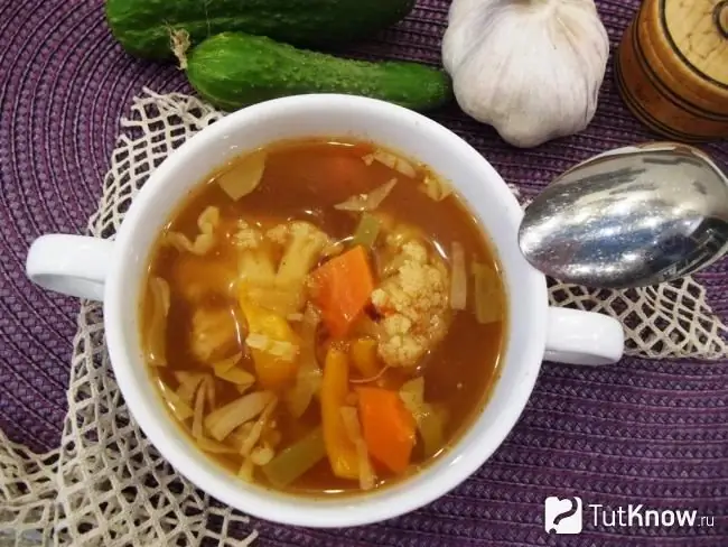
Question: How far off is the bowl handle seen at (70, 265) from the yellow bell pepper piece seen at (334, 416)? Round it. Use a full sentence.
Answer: The actual distance between the yellow bell pepper piece seen at (334, 416) and the bowl handle seen at (70, 265) is close to 3 inches.

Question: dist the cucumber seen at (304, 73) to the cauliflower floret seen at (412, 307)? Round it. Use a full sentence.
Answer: Measured in 3D, the distance from the cucumber seen at (304, 73) to the cauliflower floret seen at (412, 307) is 4 inches.

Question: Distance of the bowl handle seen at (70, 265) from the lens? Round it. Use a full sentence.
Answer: The bowl handle seen at (70, 265) is at a depth of 13 inches.

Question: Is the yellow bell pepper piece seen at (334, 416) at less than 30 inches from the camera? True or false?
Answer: true

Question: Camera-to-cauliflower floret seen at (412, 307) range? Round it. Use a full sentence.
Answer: Seen from the camera, the cauliflower floret seen at (412, 307) lies at a depth of 14 inches.

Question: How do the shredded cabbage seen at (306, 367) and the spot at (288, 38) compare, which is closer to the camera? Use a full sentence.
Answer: From the camera's viewpoint, the closer of the shredded cabbage seen at (306, 367) and the spot at (288, 38) is the shredded cabbage seen at (306, 367).

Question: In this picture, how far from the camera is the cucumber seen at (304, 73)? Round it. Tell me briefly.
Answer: The depth of the cucumber seen at (304, 73) is 16 inches.

